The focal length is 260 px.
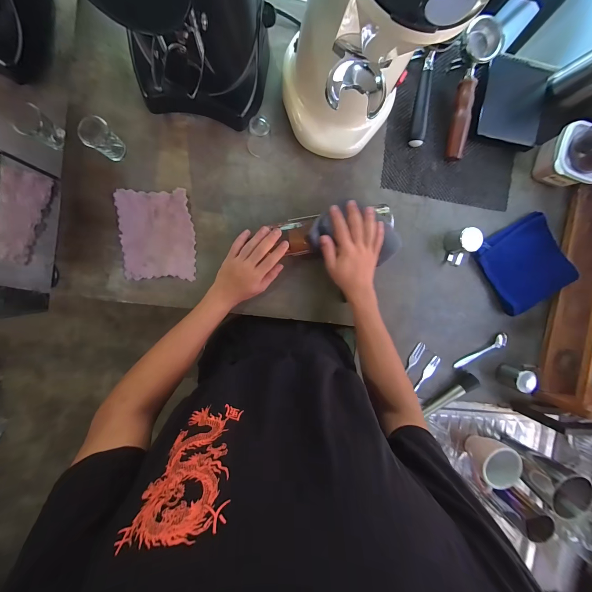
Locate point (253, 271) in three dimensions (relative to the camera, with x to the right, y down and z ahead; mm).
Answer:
(-74, -43, 459)

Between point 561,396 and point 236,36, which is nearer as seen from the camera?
point 236,36

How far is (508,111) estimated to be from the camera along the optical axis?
1.788 feet

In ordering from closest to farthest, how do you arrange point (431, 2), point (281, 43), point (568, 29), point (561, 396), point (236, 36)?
point (431, 2)
point (236, 36)
point (281, 43)
point (561, 396)
point (568, 29)

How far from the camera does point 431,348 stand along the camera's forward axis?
22.47 inches

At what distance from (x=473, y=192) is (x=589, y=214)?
0.265 metres

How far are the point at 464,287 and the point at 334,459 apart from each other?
0.502m

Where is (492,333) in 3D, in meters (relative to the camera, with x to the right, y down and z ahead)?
(0.437, 0.085, 0.584)

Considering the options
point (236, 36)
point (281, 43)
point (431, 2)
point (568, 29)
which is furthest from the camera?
point (568, 29)

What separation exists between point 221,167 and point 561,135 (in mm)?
656

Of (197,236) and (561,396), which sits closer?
(197,236)

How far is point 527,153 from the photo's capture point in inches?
21.93

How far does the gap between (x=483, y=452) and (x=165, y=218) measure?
81.4 centimetres

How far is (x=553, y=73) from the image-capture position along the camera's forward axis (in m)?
0.526

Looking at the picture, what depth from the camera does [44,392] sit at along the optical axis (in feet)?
4.588

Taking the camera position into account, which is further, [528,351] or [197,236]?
[528,351]

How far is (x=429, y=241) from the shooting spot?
55.6 centimetres

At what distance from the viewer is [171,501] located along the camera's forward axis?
0.628 ft

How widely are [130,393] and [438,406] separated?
58.2 cm

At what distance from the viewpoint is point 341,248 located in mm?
457

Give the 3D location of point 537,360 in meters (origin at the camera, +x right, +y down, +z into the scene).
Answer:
(0.550, 0.146, 0.596)

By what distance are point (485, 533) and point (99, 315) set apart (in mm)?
1531

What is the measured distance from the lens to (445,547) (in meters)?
0.191
